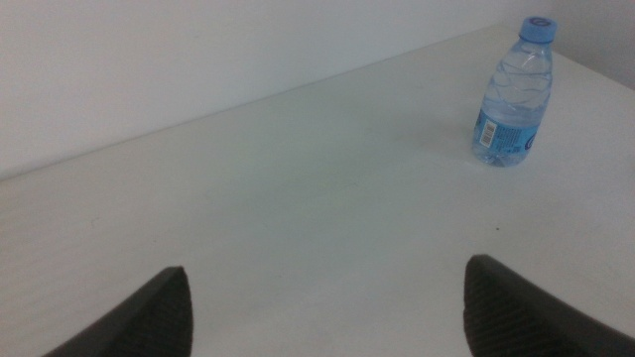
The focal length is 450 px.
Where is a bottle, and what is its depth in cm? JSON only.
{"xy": [514, 94], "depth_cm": 46.5}
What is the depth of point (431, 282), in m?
0.411
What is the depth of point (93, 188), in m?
0.512
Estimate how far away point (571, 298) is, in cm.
39.5
